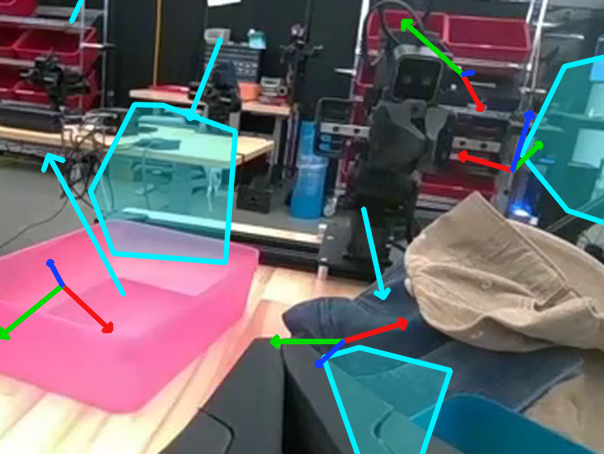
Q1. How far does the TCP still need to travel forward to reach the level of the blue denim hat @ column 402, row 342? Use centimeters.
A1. Roughly 31.3 centimetres.

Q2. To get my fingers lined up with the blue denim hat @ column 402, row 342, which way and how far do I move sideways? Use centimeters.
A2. Probably 12.5 centimetres right.

